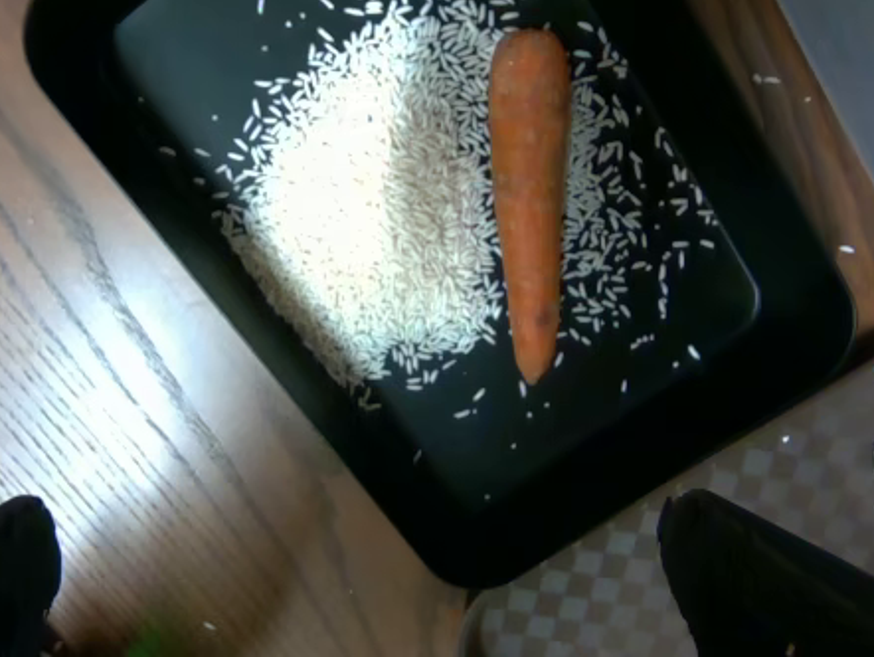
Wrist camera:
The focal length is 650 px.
Q: Which way must you shift to be aligned with the orange carrot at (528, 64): left or right? Reply in plain English.
A: With the gripper as reference, the orange carrot sits to the right.
Q: Determine if the end effector, advanced 10 cm along its pointing direction, would still be short of the orange carrot. Yes or no?
A: Yes
Q: Before grasping, in my camera's picture, do I need to go up or down to point straight at the orange carrot? Reply in plain English.
A: In this camera frame, the fingers aim at the orange carrot once they move up.
